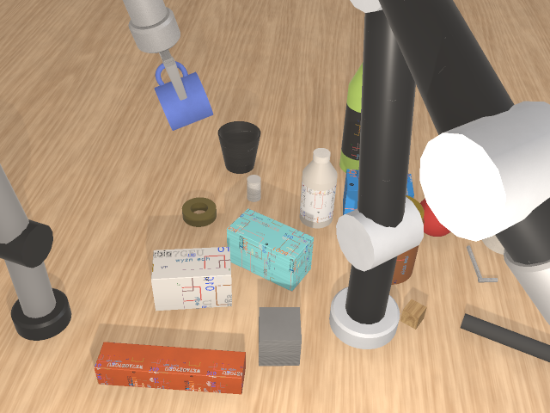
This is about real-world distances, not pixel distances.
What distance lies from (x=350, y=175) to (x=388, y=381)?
40.0 cm

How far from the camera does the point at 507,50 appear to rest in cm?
174.5

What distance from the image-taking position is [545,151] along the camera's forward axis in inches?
16.45

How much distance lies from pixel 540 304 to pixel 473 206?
0.379 feet

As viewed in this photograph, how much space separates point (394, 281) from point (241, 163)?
0.40 m

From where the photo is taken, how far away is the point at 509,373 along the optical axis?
0.90 metres

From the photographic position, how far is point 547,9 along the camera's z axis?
6.549 feet

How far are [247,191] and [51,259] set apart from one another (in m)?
0.37

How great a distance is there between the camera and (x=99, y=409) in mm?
848

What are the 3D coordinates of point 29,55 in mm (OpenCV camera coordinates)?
(-626, -386, 1616)

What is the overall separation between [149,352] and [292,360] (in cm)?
20.4

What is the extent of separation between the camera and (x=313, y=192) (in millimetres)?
1085

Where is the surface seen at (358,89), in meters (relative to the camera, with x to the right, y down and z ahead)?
(0.157, -0.219, 1.146)

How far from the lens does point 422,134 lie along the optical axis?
4.561ft

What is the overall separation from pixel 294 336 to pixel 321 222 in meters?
0.31

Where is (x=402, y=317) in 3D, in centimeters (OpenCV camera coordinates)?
(20.2, 17.5, 96.5)

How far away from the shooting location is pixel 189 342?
93.5cm

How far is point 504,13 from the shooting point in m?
1.95
